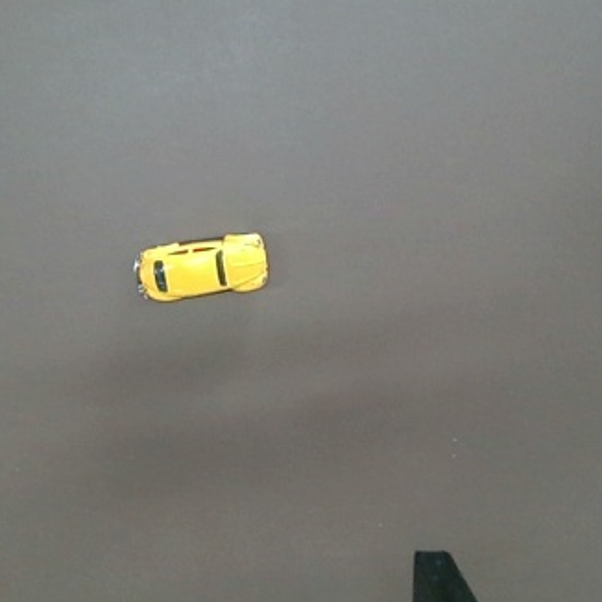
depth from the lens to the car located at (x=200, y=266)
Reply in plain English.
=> Around 58.1 cm.
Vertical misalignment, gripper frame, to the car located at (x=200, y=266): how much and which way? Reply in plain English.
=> It's 4.6 cm up.
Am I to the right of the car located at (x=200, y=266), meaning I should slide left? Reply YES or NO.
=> YES
